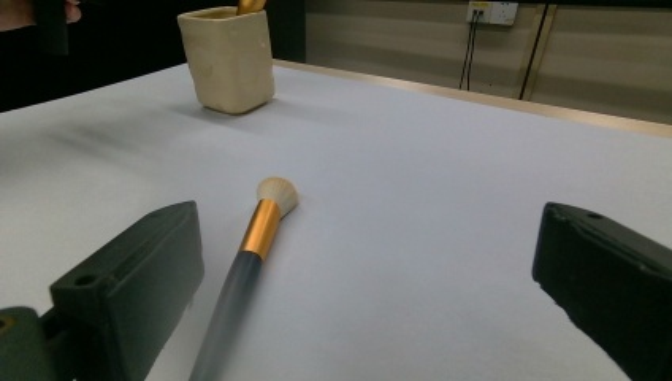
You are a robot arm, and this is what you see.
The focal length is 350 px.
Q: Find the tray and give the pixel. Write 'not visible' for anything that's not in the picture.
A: not visible
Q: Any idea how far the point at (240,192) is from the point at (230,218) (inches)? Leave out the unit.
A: 1.3
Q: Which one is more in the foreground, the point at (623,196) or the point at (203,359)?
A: point at (203,359)
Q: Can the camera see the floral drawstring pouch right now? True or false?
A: False.
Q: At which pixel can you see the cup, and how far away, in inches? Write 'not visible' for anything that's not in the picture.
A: (229,61), 14.9in
